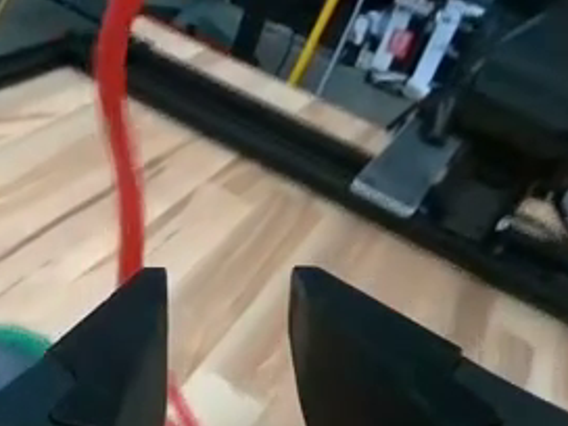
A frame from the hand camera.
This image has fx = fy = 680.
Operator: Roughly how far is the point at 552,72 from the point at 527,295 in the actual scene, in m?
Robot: Roughly 0.162 m in a straight line.
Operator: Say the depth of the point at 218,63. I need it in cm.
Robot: That's 71.1 cm.
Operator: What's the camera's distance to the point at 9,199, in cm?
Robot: The point at 9,199 sits about 41.4 cm away.
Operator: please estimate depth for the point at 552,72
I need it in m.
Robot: Maybe 0.456 m.
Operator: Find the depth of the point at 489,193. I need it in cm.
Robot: Maybe 51.5 cm.
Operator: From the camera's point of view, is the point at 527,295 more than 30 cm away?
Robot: yes
